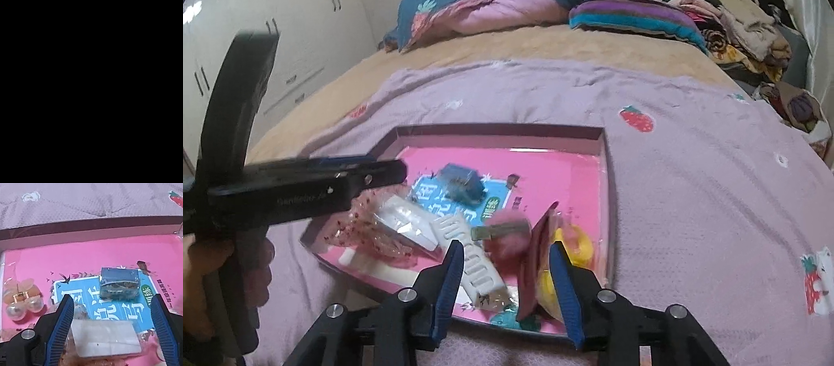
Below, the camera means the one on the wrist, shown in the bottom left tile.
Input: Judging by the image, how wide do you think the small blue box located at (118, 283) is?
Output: Something like 0.044 m.
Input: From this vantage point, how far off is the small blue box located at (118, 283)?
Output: 0.197 m.
